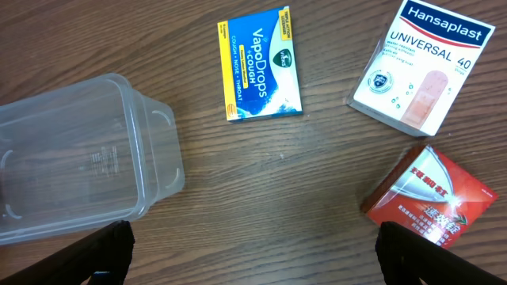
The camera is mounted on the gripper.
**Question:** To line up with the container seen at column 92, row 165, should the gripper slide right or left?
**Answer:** Left

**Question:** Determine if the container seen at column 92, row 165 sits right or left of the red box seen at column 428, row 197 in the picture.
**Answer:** Left

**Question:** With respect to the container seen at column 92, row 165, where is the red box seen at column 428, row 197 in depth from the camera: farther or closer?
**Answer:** Closer

